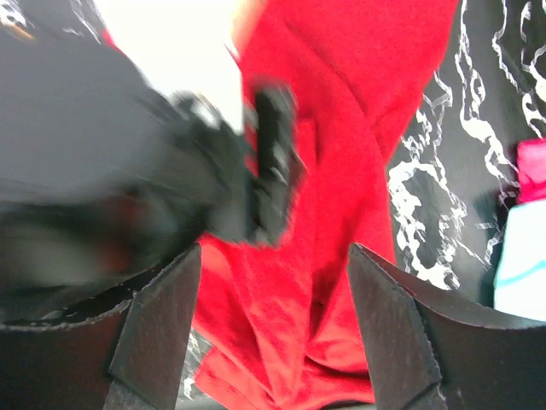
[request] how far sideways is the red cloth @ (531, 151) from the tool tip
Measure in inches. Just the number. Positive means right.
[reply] 9.2
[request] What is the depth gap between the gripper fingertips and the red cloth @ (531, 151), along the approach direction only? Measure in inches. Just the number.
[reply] 5.9
